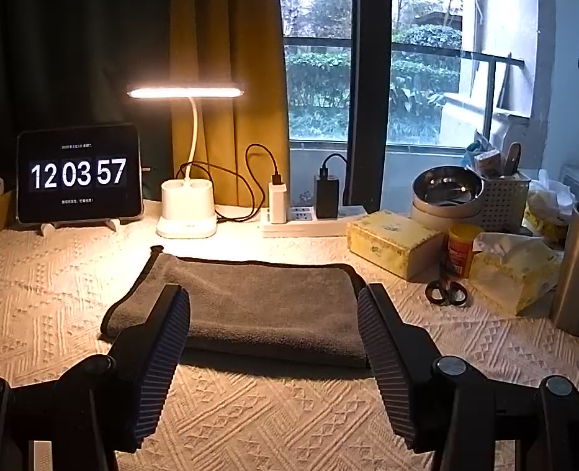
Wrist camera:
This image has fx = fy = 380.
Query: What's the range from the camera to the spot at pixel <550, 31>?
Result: It's roughly 1.674 m from the lens.
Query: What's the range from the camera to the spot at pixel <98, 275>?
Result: It's roughly 0.504 m from the lens.
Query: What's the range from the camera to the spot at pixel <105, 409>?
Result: It's roughly 0.070 m from the lens.
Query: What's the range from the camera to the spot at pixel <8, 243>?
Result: It's roughly 0.545 m from the lens.
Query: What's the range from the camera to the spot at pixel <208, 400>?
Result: It's roughly 0.334 m from the lens.
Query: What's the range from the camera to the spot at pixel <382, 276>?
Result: It's roughly 0.535 m from the lens.
